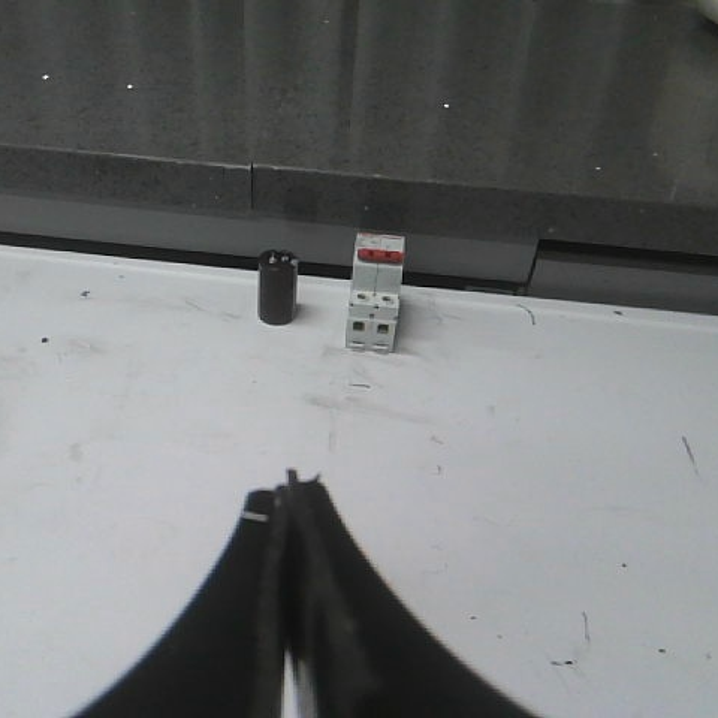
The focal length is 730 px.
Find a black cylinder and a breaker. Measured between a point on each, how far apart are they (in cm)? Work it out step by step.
Black cylinder: pixel (275, 265), depth: about 53.4 cm
Breaker: pixel (379, 253), depth: about 50.9 cm
Difference in the image plane: about 7.2 cm
Depth difference = 53.4 - 50.9 = 2.5 cm
Total distance = sqrt(difference in the image plane^2 + depth difference^2) = sqrt(7.2^2 + 2.5^2) = 7.6 cm
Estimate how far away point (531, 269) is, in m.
0.593
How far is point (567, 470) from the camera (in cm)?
45.0
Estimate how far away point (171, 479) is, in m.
0.438
